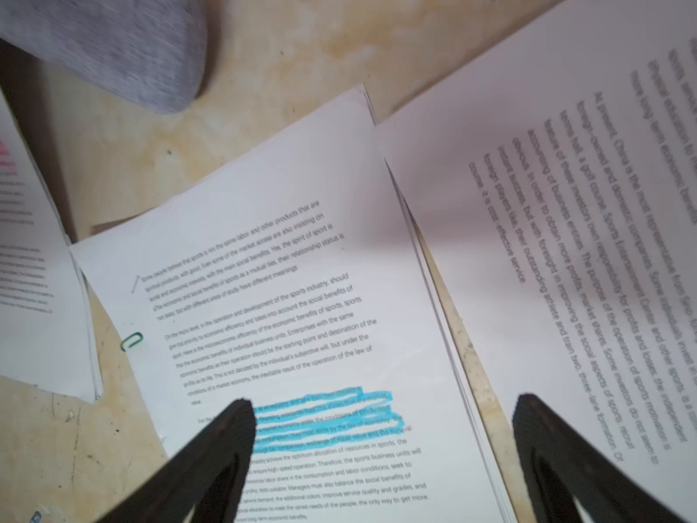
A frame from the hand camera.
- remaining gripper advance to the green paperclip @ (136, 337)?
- The green paperclip @ (136, 337) is 9.9cm ahead.
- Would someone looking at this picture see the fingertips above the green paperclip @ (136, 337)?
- No.
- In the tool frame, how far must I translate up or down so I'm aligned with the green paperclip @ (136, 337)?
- Move the gripper 5.5cm down.
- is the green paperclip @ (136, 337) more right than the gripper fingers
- no
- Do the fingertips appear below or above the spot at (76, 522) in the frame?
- The fingertips appear above the spot at (76, 522) in the frame.
